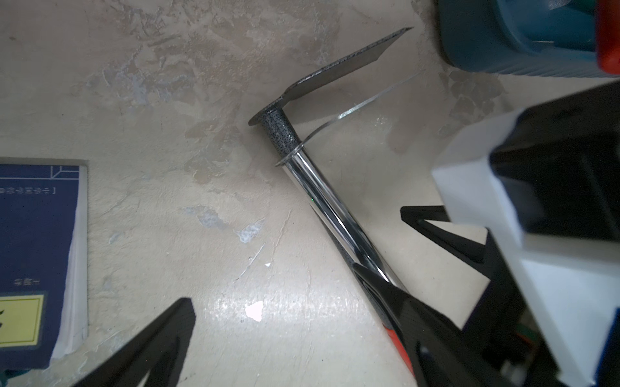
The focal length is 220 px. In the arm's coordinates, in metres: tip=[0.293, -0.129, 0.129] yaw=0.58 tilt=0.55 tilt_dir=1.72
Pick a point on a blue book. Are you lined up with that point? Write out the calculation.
Blue book: pixel (44, 309)
Spot straight below the gripper: (271, 249)
Offset right in the picture ≈ -0.156 m
Offset up in the picture ≈ -0.025 m
Picture right, in the arm's axes = (cos(yaw), sin(yaw)) = (cos(0.58), sin(0.58)) = (0.836, 0.548)
Picture up, in the arm's axes = (-sin(yaw), cos(yaw)) = (-0.548, 0.836)
Move = offset right × picture right + offset up × picture up = -0.156 × (0.836, 0.548) + (-0.025) × (-0.548, 0.836) = (-0.117, -0.106) m
New position = tip + move = (0.293, -0.129) + (-0.117, -0.106) = (0.176, -0.235) m
Distance to move = √((-0.117)² + (-0.106)²) = 0.158 m
Lined up (within 0.02 m)? 0.158 ≥ 0.02, so no
